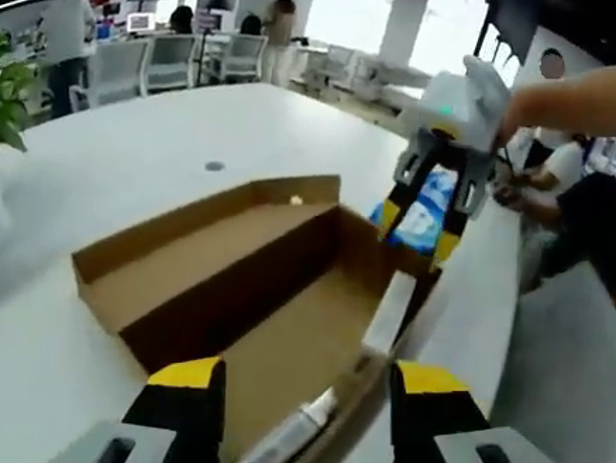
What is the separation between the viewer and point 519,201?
30.58 inches

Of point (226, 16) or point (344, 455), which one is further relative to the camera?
point (226, 16)

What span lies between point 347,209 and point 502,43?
1969mm

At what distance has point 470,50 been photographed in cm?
346.5

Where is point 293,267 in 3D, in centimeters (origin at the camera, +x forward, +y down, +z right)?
(35.1, 4.3, -1.7)

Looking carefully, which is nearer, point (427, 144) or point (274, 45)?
point (427, 144)

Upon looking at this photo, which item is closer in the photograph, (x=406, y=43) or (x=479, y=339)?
(x=479, y=339)

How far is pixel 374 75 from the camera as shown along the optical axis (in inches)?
173.64

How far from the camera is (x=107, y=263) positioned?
293 mm

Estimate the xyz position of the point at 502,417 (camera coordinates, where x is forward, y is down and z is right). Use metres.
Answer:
(0.258, 0.234, 0.242)

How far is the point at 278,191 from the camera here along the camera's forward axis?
0.442 m

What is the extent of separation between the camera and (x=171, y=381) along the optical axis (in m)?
0.078

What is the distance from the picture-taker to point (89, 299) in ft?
0.605

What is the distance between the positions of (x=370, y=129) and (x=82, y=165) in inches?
34.39

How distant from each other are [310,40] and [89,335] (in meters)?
5.595

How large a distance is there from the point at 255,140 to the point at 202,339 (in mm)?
545

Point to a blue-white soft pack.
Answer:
(417, 212)

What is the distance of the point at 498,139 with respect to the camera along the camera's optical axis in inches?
9.37
